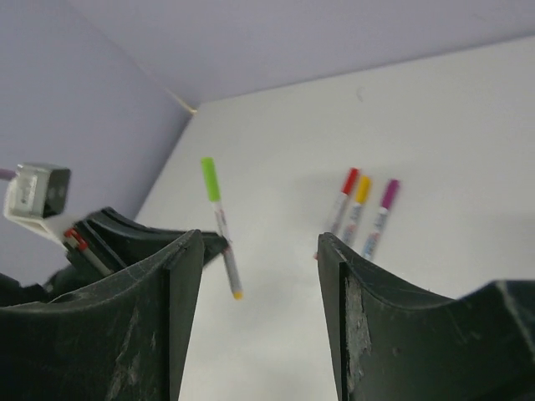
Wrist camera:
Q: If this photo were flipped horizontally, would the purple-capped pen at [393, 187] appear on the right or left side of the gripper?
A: left
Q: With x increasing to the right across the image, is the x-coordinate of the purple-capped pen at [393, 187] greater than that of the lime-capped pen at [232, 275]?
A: yes
